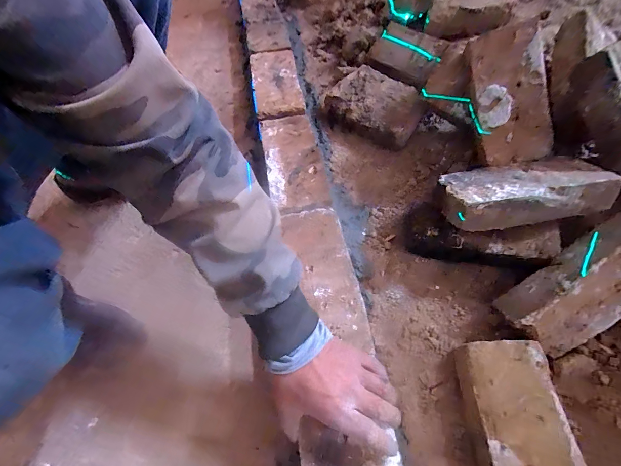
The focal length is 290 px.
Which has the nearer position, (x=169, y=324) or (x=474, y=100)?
(x=169, y=324)

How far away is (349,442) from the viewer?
0.328m

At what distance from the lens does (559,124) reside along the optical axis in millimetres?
517

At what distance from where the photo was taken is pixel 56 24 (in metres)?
0.170

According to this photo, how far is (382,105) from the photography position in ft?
2.179

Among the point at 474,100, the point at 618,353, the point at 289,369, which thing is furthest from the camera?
the point at 474,100

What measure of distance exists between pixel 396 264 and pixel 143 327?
1.512 ft

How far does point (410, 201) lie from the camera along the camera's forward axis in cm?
62.2

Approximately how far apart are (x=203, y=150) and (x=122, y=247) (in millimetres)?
443

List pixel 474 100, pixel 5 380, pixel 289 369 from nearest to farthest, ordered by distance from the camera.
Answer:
pixel 5 380, pixel 289 369, pixel 474 100

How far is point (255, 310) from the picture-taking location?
0.286m

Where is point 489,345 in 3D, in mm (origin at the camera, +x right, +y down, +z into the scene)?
(261, 164, 422)

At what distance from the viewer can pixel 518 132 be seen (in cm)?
51.3

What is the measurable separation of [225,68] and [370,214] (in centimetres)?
65.1

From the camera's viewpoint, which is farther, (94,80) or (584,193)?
(584,193)

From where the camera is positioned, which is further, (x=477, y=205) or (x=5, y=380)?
(x=477, y=205)

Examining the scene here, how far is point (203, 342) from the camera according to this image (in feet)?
1.574

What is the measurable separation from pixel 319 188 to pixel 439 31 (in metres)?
0.527

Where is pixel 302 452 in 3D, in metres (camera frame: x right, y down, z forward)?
(-0.009, 0.246, 0.325)

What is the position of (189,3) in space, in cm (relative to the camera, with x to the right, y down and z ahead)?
(-44.5, -84.5, 106.6)

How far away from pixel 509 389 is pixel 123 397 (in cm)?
56.3

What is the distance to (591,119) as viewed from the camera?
490 mm

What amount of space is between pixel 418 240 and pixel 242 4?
89.3cm
